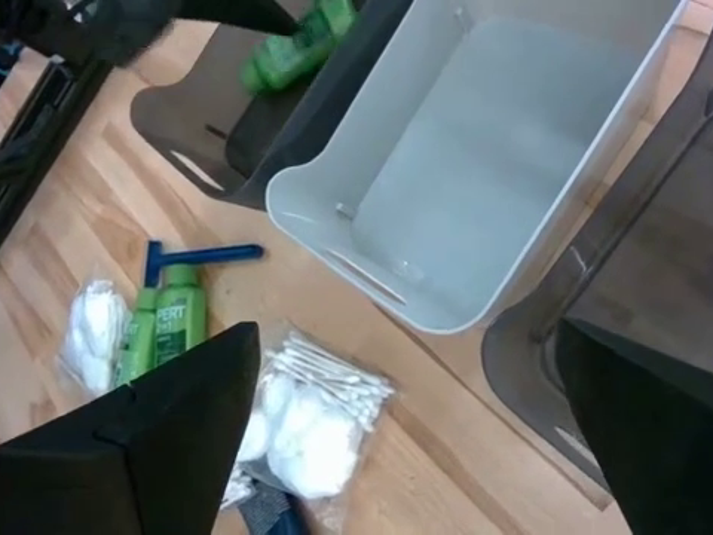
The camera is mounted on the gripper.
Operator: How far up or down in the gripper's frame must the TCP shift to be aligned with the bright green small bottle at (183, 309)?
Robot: 9.7cm down
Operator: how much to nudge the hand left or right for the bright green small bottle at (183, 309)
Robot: 14.9cm left
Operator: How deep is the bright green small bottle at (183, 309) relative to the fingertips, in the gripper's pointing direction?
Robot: 22.2cm
